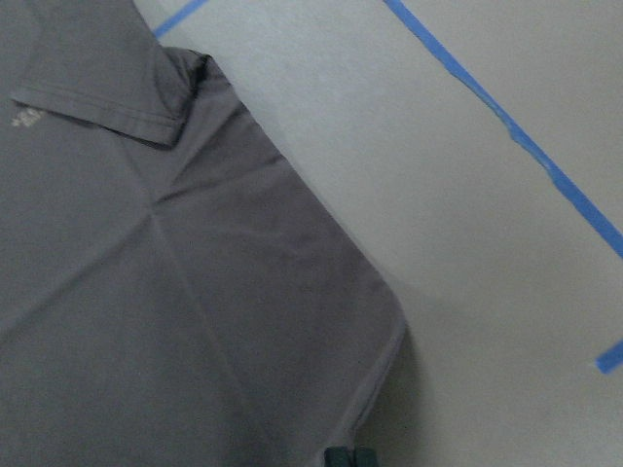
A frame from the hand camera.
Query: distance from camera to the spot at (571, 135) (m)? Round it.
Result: 0.30 m.
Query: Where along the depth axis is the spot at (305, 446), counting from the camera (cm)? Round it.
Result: 27 cm.
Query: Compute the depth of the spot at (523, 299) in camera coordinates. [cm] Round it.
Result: 28 cm.
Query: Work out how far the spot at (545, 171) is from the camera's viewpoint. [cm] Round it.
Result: 30 cm.
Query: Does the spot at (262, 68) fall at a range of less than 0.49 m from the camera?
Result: Yes.
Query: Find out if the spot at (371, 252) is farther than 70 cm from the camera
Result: No.
